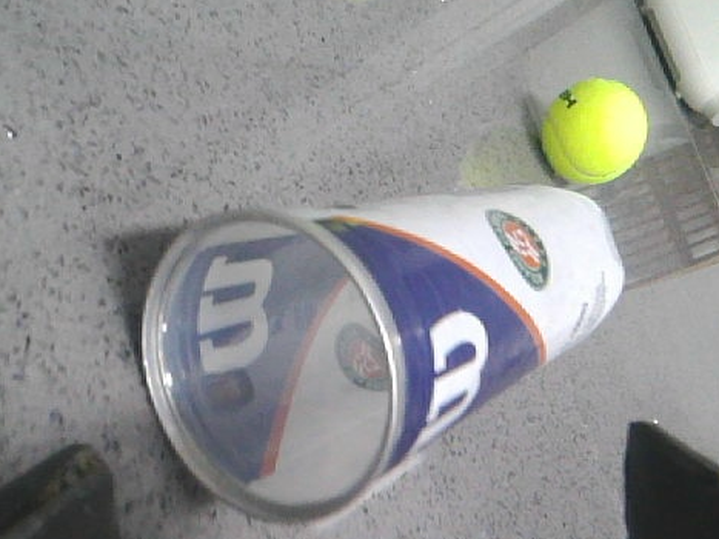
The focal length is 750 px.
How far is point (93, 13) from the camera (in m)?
0.226
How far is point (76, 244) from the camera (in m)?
0.194
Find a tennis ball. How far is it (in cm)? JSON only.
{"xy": [595, 128], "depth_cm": 46.3}
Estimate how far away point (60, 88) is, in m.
0.207
